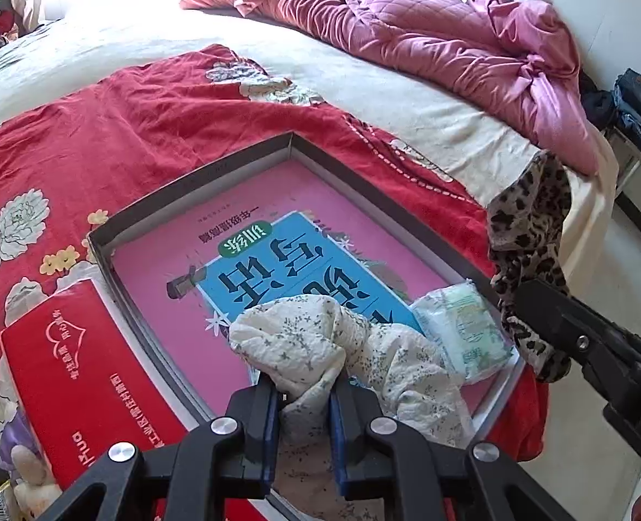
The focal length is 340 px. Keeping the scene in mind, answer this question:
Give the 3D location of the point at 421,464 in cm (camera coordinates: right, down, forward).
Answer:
(2.3, 4.5, 6.2)

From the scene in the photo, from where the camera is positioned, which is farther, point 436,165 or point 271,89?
point 271,89

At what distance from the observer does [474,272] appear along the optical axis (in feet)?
0.85

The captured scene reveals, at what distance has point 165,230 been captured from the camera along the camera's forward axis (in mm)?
263

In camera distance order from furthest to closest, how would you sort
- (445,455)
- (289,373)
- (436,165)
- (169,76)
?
1. (169,76)
2. (436,165)
3. (289,373)
4. (445,455)

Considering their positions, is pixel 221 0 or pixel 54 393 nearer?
pixel 54 393

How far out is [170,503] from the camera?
0.05 metres

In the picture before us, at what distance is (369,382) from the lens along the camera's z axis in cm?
12.1

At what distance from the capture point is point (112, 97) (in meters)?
0.40

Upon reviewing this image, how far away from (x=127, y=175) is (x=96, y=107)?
0.681 ft

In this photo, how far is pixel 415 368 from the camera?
123mm

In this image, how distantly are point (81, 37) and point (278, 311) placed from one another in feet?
3.73

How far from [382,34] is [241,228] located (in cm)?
54.8

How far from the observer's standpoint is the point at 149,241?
0.25m

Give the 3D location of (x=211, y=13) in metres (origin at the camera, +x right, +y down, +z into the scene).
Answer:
(-0.303, -0.722, 0.742)

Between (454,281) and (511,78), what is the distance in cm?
56.5

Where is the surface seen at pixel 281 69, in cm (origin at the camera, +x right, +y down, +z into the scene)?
(-6.6, -34.0, 52.2)

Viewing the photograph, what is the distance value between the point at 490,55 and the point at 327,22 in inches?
14.60

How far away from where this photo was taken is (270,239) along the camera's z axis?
27.8cm

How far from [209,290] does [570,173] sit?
0.63 m

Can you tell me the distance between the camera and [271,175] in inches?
12.71

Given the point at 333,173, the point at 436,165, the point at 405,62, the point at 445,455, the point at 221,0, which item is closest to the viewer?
the point at 445,455

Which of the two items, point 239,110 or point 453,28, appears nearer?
point 239,110
